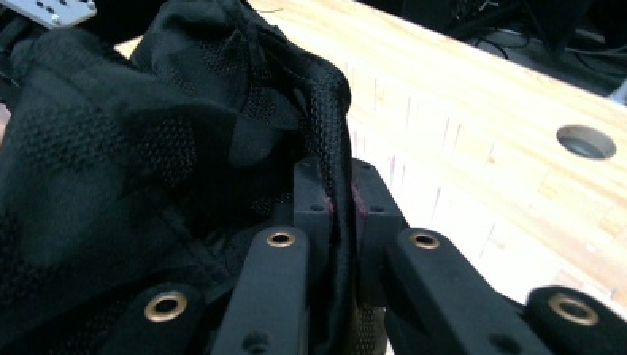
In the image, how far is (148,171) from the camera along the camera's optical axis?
9.3cm

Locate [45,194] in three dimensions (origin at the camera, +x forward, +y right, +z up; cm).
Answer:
(8.1, -6.4, -0.4)

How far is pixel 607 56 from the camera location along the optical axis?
5.419ft

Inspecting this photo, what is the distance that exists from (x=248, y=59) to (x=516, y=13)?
7.212ft

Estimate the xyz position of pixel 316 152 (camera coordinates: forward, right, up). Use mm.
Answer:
(103, 1, 7)

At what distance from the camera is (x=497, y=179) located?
320 millimetres

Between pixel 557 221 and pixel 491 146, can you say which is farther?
pixel 491 146

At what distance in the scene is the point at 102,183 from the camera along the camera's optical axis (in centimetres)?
8.6

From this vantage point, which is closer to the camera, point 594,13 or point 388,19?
point 388,19

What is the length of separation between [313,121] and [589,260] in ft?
0.920

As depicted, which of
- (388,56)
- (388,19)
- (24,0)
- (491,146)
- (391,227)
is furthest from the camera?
(388,19)

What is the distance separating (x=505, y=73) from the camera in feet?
1.410

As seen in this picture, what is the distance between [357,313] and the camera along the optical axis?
0.285 ft

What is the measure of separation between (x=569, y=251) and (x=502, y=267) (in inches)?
2.45

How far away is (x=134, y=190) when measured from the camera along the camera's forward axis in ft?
0.298

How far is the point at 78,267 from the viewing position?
0.082m

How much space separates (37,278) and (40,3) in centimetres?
25.3
